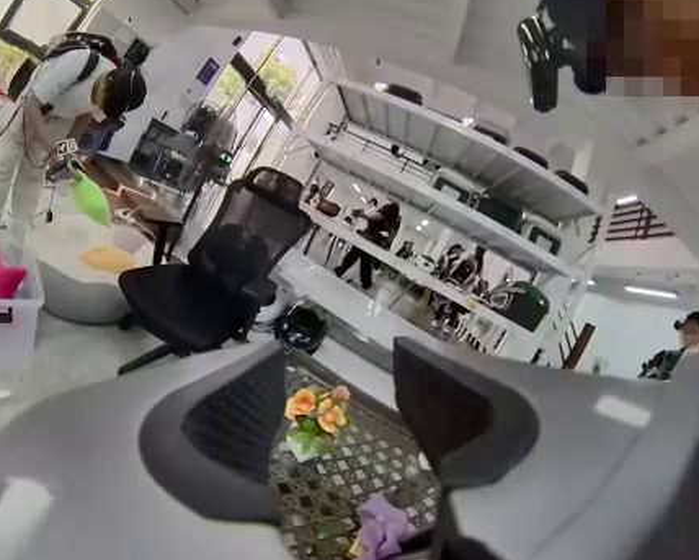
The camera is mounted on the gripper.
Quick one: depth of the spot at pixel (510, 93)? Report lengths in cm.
145.3 cm
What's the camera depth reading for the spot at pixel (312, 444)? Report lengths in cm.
38.2 cm
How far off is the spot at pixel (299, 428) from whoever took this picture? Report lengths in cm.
39.5 cm
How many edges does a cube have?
Twelve edges.
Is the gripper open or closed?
The gripper is open, with a clear gap between its jaws.
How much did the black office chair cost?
The photo can't show what the chair cost, so I can't tell.
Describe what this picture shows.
A tilted wide-angle view of a bright indoor workspace shows a black office chair, white metal shelves, several people, and a gripper with two dark jaws above a patterned surface with orange flowers.
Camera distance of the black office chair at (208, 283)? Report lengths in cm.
118.1 cm
